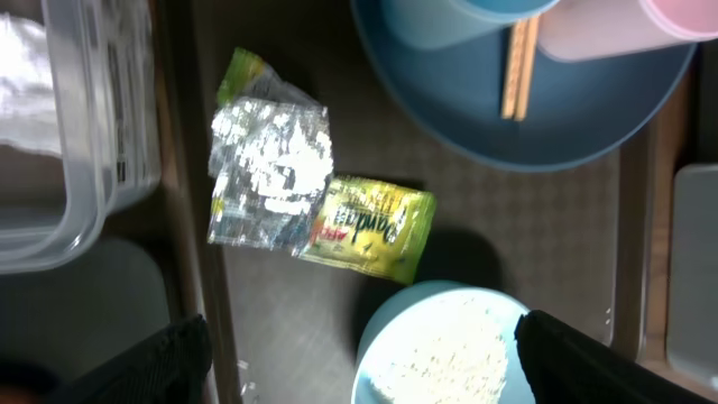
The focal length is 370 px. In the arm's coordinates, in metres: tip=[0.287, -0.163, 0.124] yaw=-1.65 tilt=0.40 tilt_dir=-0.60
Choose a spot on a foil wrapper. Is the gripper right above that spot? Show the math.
Foil wrapper: at (270, 161)
Spot straight below the gripper: (317, 238)
Offset right in the image ≈ -0.026 m
Offset up in the image ≈ 0.044 m
Image right, in the arm's axes = (cos(yaw), sin(yaw)) = (cos(-1.65), sin(-1.65)) = (-0.079, -0.997)
Image up, in the arm's axes = (-sin(yaw), cos(yaw)) = (0.997, -0.079)
Move = offset right · image right + offset up · image up = -0.026 · (-0.079, -0.997) + 0.044 · (0.997, -0.079) = (0.046, 0.022) m
Target = tip + move = (0.287, -0.163) + (0.046, 0.022) = (0.333, -0.141) m
Length of the move = √(0.046² + 0.022²) = 0.051 m
Lined up (within 0.02 m)? 0.051 ≥ 0.02, so no
